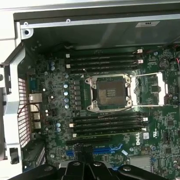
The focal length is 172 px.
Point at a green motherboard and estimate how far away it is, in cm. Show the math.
Position in the image: (61, 94)
Edges: (33, 119), (179, 112)
Size in the image = √((179 − 33)² + (119 − 112)²) = 146 px
True size ≈ 30.2 cm
Distance = focal length × true size / size in the image = 172 × 30.2 / 146 = 35.6 cm
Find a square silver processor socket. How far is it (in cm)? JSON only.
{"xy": [109, 92], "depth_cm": 35.1}
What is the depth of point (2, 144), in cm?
37.0
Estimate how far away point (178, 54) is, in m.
0.368
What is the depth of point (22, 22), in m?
0.199
